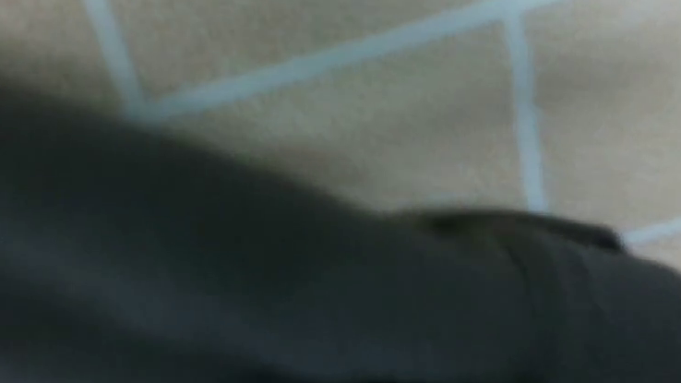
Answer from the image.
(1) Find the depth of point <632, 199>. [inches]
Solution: 4.6
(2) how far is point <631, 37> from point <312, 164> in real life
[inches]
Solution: 1.7
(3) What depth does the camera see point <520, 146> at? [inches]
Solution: 4.3
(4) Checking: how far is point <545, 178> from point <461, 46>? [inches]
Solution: 0.9
